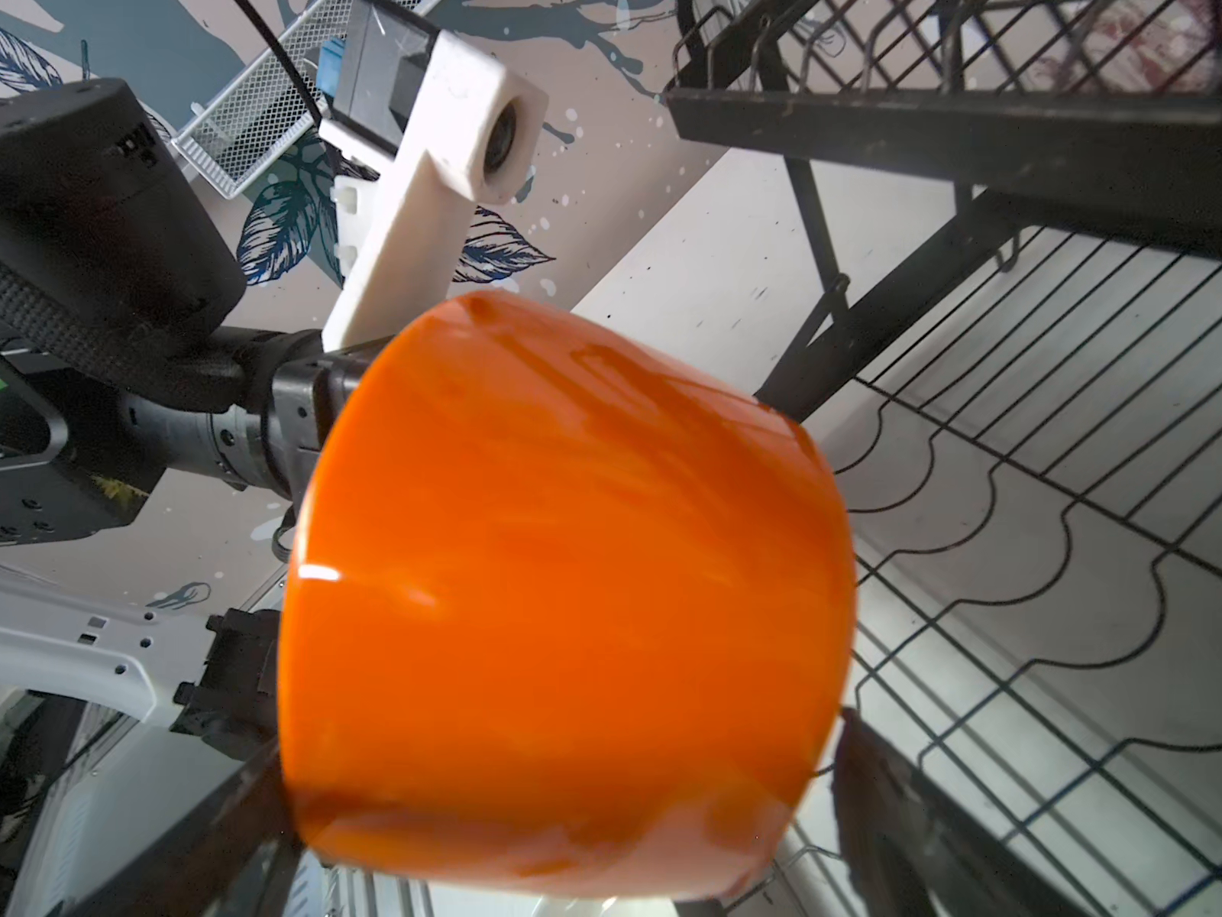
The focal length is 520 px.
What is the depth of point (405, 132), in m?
0.131
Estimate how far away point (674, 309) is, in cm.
55.2
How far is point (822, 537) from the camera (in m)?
0.082
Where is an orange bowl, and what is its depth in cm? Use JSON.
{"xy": [567, 625], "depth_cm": 6.7}
